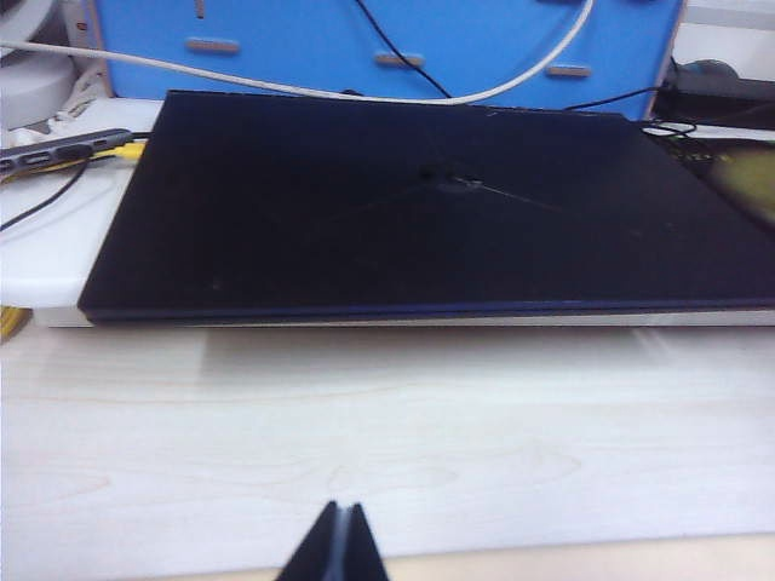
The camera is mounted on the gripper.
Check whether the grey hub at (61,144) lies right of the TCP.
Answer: no
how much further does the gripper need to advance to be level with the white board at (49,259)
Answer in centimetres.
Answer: Approx. 17.8 cm.
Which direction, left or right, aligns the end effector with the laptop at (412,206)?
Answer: Right, I think.
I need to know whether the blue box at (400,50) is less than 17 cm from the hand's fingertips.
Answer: no
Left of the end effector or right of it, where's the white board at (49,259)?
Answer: I'm going with left.
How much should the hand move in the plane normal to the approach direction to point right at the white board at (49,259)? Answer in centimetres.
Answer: Go 16.3 cm to the left and 3.8 cm down.
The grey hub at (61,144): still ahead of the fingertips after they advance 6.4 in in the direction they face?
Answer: yes
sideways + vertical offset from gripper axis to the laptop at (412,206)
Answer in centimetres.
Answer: In the tool frame, pointing the fingers straight at the laptop at (412,206) calls for a shift of 1.5 cm to the right and 2.3 cm down.
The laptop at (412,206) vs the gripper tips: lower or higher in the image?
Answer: The laptop at (412,206) is higher in the image.
